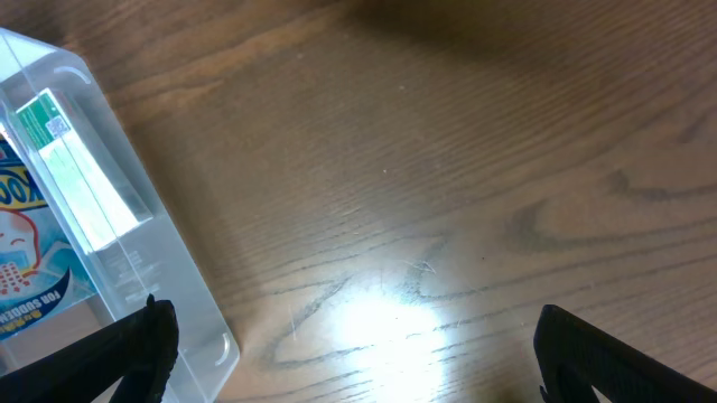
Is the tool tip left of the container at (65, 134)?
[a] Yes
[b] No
b

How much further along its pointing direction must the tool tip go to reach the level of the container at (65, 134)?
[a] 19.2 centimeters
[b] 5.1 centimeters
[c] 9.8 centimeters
a

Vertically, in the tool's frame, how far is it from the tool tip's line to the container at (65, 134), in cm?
0.4 centimeters up

